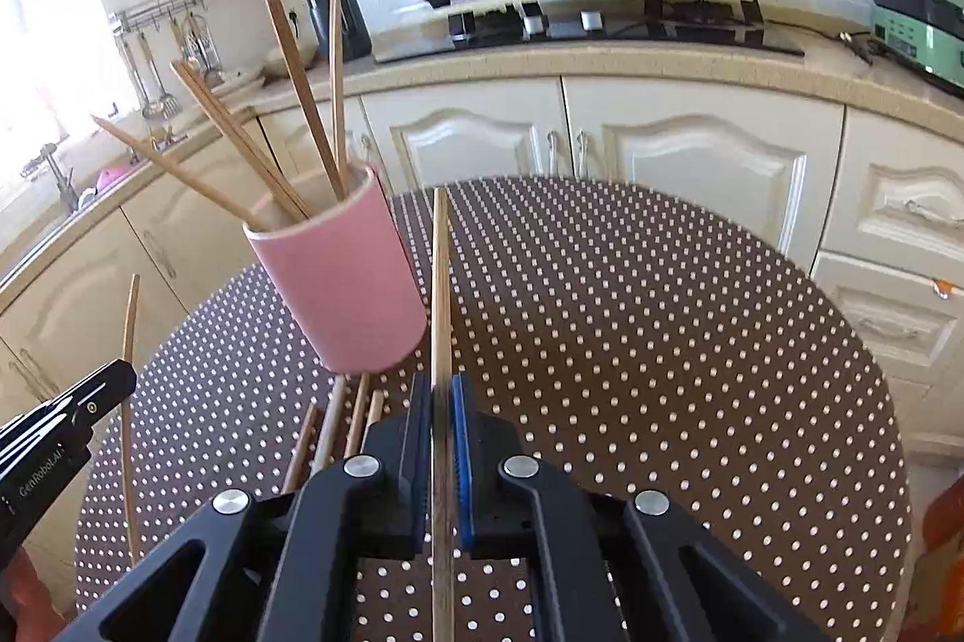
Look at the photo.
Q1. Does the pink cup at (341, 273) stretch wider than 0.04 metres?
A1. yep

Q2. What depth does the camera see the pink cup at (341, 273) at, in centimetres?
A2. 21.9 centimetres

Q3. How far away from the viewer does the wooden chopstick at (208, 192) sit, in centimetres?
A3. 20.9 centimetres

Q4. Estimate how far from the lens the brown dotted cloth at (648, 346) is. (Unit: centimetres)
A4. 22.3 centimetres

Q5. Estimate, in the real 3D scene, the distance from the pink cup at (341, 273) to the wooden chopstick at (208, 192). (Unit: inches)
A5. 3.6 inches

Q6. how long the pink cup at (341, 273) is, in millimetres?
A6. 135 millimetres

